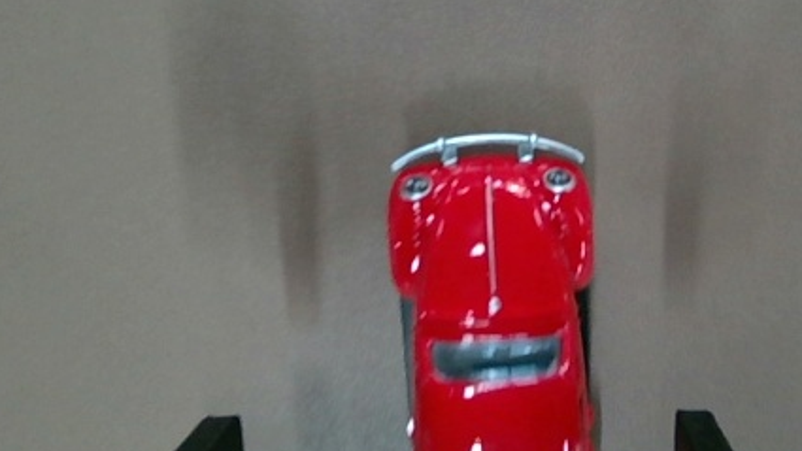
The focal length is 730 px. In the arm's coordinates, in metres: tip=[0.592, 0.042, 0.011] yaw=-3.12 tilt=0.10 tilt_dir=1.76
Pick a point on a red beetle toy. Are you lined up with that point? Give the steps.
Red beetle toy: at (497, 370)
Spot straight below the gripper: (463, 428)
Offset right in the image ≈ 0.007 m
Offset up in the image ≈ 0.021 m
Image right, in the arm's axes = (cos(yaw), sin(yaw)) = (cos(-3.12), sin(-3.12)) = (-1.000, -0.022)
Image up, in the arm's axes = (-sin(yaw), cos(yaw)) = (0.022, -1.000)
Move = offset right × image right + offset up × image up = 0.007 × (-1.000, -0.022) + 0.021 × (0.022, -1.000) = (-0.007, -0.021) m
Target = tip + move = (0.592, 0.042) + (-0.007, -0.021) = (0.585, 0.021) m
Distance to move = √((-0.007)² + (-0.021)²) = 0.022 m
Lined up (within 0.02 m)? 0.022 ≥ 0.02, so no
